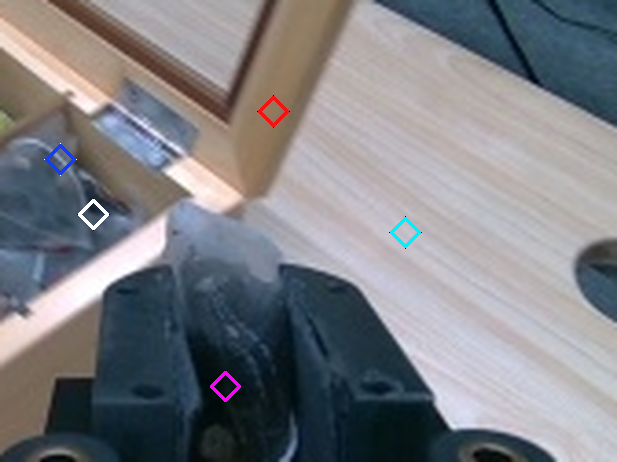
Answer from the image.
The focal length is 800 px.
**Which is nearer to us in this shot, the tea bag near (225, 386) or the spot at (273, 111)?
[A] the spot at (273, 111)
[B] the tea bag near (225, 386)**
B

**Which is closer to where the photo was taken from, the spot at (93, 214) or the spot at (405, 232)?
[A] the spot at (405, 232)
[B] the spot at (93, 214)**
B

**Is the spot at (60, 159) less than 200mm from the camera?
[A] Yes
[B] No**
B

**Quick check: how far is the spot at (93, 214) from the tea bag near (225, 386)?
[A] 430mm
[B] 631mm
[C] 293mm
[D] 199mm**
D

